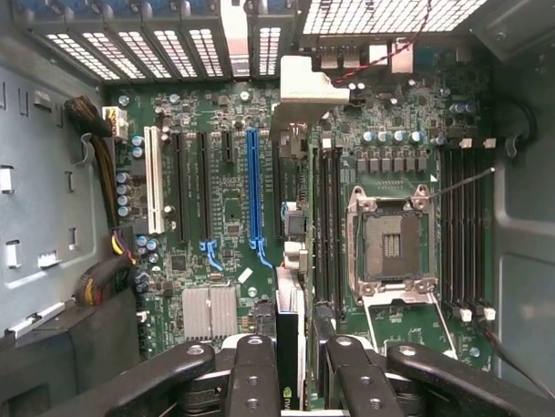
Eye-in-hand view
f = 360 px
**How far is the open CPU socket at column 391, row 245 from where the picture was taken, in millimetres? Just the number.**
308

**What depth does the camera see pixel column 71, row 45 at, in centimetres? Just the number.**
21.4

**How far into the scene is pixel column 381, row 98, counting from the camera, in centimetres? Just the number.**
30.4

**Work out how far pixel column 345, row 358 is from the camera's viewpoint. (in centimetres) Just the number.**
10.2

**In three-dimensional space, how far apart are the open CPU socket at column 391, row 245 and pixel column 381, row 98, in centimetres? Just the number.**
12.6

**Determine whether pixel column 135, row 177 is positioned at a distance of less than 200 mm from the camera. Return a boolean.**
false

